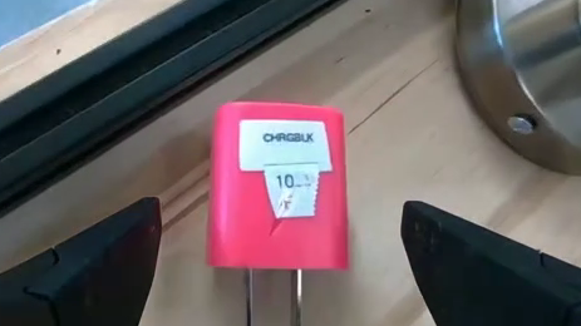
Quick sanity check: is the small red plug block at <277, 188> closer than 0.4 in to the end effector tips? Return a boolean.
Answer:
False
